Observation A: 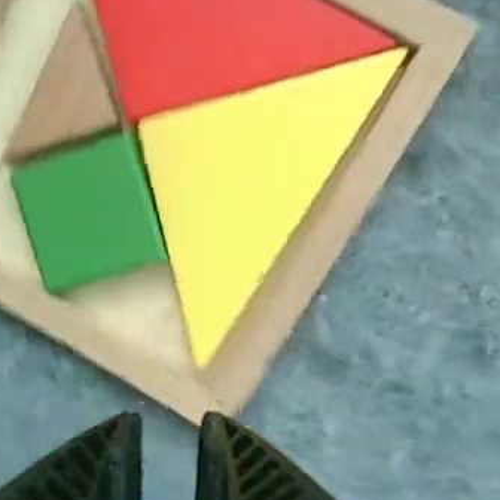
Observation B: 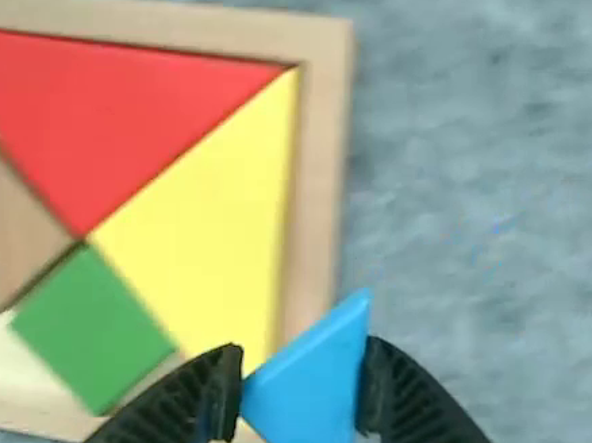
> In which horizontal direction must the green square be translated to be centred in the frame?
Right
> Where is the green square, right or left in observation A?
Left
